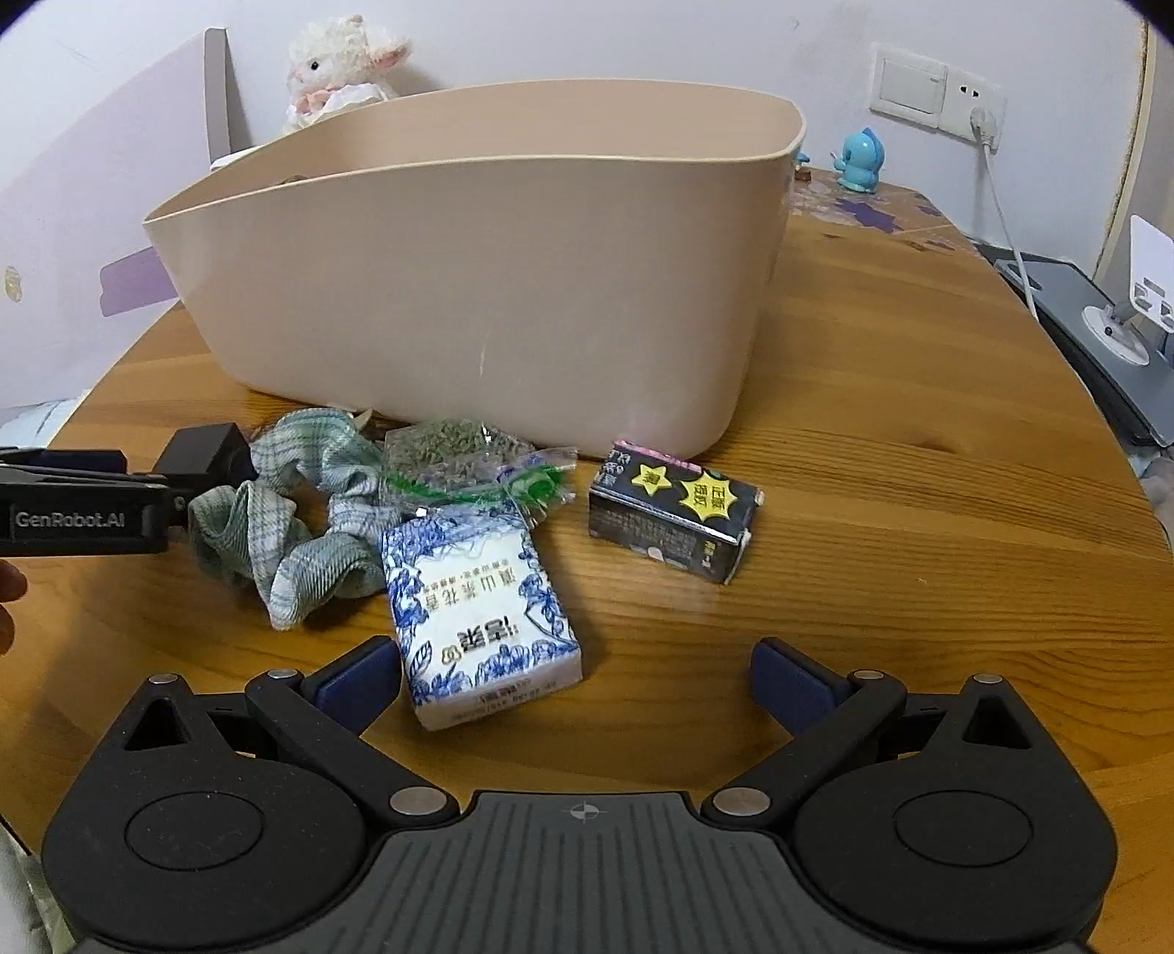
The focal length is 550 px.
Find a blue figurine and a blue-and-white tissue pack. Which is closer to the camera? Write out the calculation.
Blue figurine: pixel (862, 160), depth ≈ 41.5 cm
Blue-and-white tissue pack: pixel (486, 641), depth ≈ 14.2 cm
Depths: 14.2 < 41.5
Answer: blue-and-white tissue pack
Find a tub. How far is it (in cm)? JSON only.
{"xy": [548, 260], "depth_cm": 13.4}
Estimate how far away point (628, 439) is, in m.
0.19
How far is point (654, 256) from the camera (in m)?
0.13
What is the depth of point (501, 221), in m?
0.13
